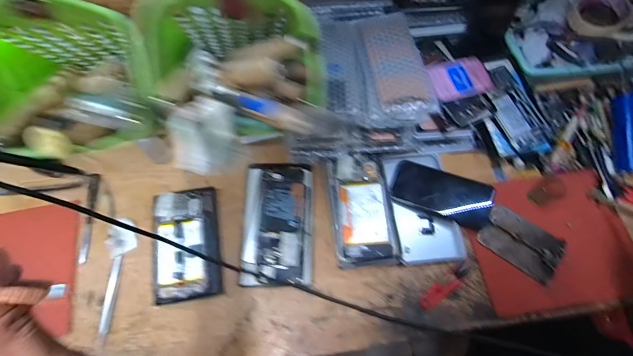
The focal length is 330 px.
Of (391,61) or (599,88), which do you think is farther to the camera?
(599,88)

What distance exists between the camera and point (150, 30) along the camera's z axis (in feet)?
0.656

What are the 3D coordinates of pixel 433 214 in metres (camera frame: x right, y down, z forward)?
(0.188, 0.059, 0.531)

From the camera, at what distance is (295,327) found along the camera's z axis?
0.467 meters

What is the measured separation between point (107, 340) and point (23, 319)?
1.311ft

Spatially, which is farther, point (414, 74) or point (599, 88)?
point (599, 88)

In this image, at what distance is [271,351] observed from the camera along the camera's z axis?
0.459 meters

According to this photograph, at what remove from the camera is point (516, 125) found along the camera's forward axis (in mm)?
539

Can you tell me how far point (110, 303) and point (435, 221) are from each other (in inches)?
19.87

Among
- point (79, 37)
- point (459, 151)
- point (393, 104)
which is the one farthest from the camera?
point (459, 151)

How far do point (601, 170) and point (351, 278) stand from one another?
43.6 cm

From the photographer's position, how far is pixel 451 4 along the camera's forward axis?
0.548 metres

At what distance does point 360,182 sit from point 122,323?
0.399 meters

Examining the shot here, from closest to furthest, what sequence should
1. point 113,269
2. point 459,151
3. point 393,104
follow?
point 393,104, point 113,269, point 459,151

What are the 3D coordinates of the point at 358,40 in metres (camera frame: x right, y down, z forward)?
(0.063, -0.207, 0.493)

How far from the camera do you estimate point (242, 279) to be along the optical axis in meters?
0.484

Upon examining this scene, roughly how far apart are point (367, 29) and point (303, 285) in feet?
1.305

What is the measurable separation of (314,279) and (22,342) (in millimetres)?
391

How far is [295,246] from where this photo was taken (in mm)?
502

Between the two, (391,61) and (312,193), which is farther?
(312,193)

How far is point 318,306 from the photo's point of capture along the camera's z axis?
481 mm

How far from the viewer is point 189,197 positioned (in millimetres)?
525

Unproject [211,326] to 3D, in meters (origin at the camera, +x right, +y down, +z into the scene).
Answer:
(-0.150, 0.213, 0.472)
